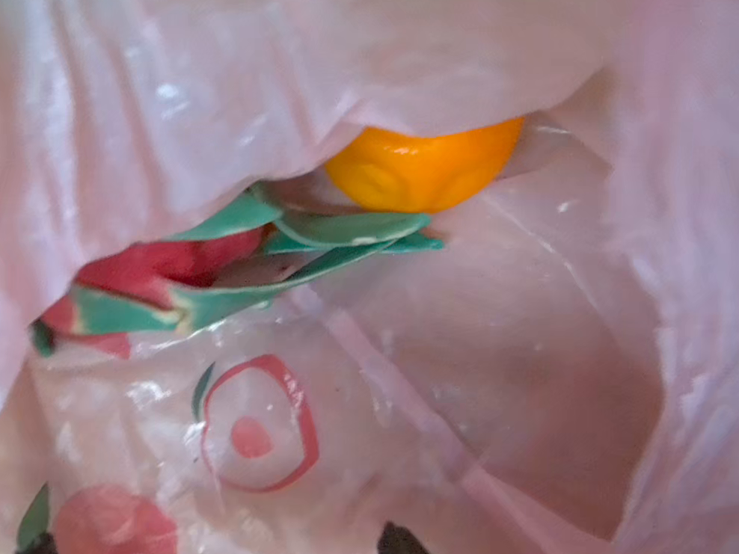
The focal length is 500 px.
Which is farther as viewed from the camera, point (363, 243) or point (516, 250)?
point (516, 250)

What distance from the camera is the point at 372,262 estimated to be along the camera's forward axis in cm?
21.6

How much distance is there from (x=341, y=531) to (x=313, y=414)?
0.039 m

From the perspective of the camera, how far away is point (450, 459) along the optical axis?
19.9cm

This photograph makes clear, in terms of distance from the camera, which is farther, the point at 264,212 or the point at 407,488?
the point at 407,488

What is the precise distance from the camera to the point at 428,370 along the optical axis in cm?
20.7

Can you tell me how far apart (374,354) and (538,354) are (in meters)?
0.058

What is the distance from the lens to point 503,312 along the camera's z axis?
21.4 centimetres

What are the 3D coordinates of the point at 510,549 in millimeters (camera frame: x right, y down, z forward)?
(44, 87, 193)

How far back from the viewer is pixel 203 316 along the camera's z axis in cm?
16.8

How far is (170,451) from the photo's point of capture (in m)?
0.187

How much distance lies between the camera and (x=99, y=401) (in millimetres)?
190

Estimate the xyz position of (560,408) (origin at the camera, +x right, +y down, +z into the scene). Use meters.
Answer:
(0.063, 0.044, 0.207)

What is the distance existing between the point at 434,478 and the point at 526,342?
5.9 centimetres

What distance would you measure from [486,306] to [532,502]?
0.214 ft

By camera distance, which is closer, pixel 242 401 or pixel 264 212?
pixel 264 212

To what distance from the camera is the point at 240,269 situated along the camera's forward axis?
0.184 meters

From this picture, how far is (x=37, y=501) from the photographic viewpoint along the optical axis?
17.2 centimetres

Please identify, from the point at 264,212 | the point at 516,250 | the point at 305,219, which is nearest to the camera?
the point at 264,212

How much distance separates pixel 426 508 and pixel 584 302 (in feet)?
0.301

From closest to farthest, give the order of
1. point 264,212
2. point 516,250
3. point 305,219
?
1. point 264,212
2. point 305,219
3. point 516,250

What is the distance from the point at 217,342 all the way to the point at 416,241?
3.46 inches

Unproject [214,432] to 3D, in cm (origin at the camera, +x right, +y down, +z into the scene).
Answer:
(-6.1, 5.8, 19.0)
